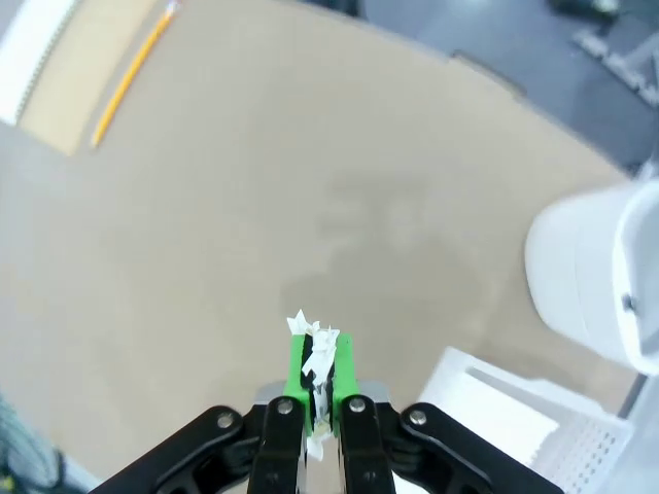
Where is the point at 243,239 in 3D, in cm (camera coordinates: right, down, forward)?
(-7.6, -1.4, 32.6)

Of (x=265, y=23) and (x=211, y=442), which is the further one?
(x=265, y=23)

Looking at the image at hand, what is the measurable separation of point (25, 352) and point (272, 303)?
13.74 inches

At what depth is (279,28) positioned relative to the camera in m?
0.31

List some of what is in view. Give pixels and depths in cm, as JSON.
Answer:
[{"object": "white bin", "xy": [592, 272], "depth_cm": 19.8}]

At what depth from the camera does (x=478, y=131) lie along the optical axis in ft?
1.00

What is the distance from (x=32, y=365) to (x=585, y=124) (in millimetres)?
1676

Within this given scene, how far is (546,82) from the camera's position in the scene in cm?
112.5

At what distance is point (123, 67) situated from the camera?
32.5cm

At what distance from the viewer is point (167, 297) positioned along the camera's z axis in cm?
33.4

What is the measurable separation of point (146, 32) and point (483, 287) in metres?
0.43

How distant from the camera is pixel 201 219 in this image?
32.7cm

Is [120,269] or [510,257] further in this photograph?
[120,269]

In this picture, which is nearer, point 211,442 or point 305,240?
point 211,442

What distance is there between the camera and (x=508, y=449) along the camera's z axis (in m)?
0.32

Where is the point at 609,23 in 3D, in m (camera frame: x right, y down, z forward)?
(1.234, -1.026, 1.072)

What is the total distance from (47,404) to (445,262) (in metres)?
0.50

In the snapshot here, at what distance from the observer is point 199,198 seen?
12.85 inches
